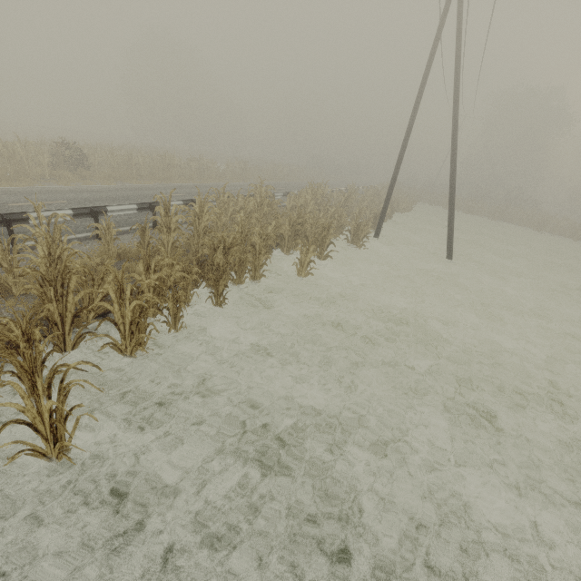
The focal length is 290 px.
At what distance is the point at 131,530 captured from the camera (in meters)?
3.11

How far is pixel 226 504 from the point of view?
11.4 ft

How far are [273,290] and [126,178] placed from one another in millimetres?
15843

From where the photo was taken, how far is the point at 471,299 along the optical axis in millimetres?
10938

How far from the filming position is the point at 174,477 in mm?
3645

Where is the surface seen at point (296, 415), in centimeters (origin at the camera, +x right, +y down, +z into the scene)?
(10, 207, 482)

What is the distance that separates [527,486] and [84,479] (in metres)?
6.13

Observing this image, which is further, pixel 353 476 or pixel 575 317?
pixel 575 317

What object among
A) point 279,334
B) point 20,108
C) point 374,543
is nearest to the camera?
point 374,543

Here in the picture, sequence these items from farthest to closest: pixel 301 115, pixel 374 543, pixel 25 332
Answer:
pixel 301 115
pixel 25 332
pixel 374 543

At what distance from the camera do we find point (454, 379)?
6395 millimetres

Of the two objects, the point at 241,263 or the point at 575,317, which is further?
the point at 575,317

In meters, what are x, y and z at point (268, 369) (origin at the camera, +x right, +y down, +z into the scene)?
(-0.43, 1.55, 5.67)

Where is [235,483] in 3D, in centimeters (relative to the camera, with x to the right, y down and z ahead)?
(-70, 246, 371)

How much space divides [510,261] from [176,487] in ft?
68.8

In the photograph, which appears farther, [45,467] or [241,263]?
[241,263]

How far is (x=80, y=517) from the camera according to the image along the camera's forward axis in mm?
3129

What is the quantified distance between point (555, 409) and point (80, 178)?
23.3m

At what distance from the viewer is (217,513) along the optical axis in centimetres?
338

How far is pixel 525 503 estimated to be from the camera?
13.5 feet

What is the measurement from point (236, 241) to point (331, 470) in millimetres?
5249
